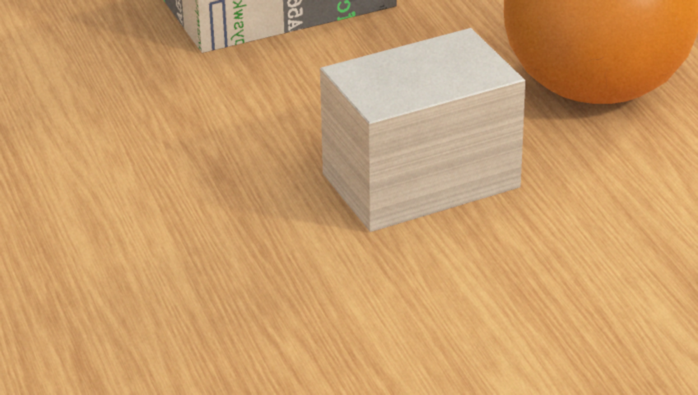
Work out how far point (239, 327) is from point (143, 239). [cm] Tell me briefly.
6.8 cm or so.

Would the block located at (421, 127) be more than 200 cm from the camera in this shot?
Nope

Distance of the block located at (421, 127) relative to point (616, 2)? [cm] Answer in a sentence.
They're about 10.3 cm apart.

